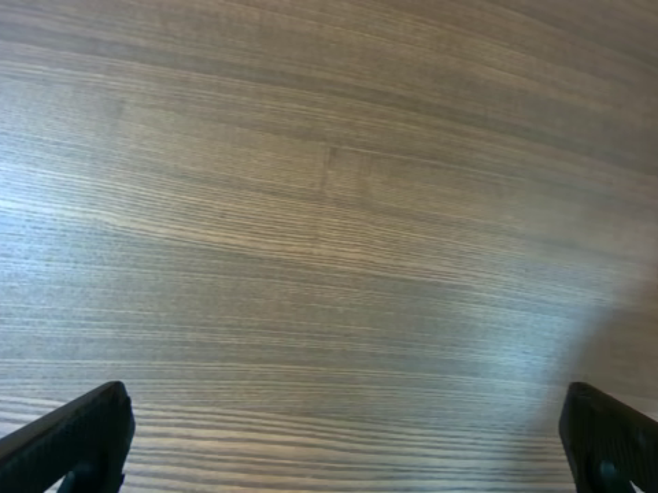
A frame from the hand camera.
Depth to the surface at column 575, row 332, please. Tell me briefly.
Approximately 0.416 m.
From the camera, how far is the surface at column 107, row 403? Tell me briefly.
Estimated at 0.088 m.
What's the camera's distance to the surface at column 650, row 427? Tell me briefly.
0.069 m, roughly.
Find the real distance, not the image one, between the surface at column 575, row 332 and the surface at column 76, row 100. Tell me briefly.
It's about 0.471 m.
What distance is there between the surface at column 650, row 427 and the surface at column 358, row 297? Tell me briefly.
Around 0.301 m, point to point.
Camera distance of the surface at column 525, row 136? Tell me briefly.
Looks like 0.428 m.
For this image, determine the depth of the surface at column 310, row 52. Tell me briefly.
It's about 0.384 m away.
